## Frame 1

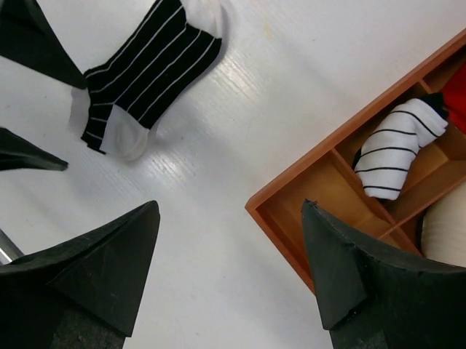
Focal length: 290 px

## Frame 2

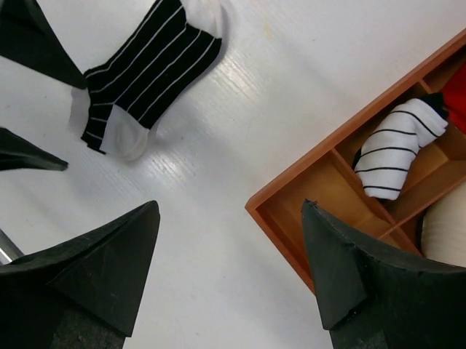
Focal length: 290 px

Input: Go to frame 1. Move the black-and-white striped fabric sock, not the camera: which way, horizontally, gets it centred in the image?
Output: left
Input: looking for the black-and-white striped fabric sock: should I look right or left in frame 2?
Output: right
